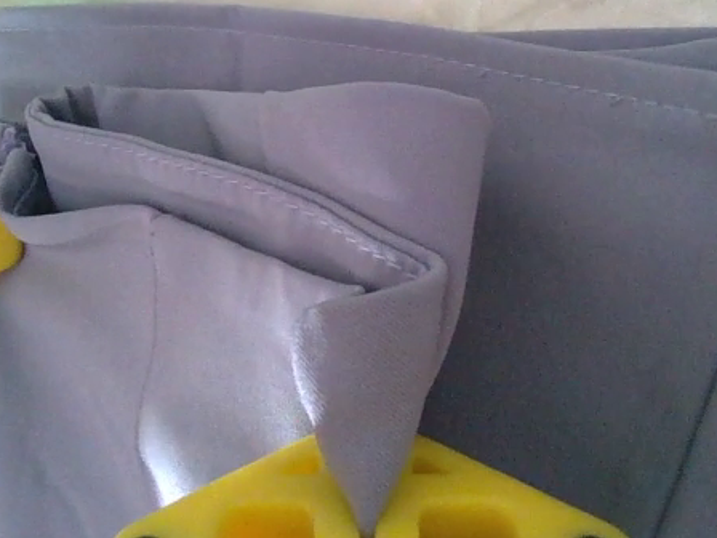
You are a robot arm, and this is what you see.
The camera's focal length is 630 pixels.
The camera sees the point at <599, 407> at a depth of 11.2 centimeters.
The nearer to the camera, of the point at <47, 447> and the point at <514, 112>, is the point at <514, 112>.
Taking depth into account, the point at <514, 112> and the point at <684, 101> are 2.9 centimeters apart.
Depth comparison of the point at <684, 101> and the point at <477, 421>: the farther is the point at <477, 421>.
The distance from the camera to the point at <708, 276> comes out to 10.0 centimeters.
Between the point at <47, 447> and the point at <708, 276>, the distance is 17.1 centimeters.
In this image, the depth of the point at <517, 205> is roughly 11.6 centimeters.
